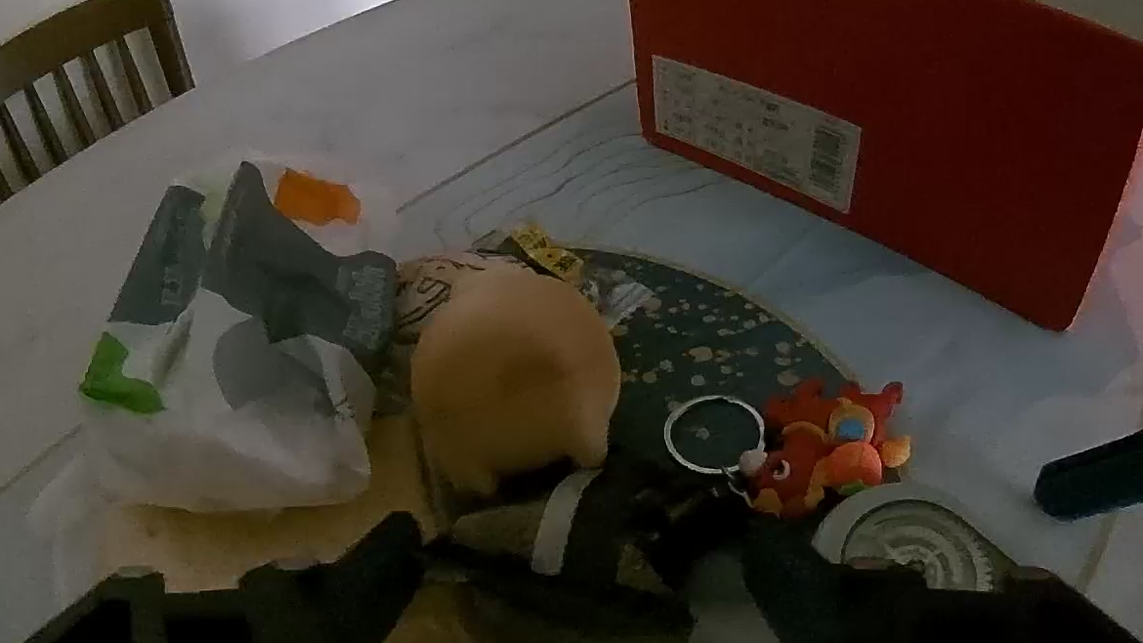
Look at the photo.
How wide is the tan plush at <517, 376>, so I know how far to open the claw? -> approx. 1.8 in
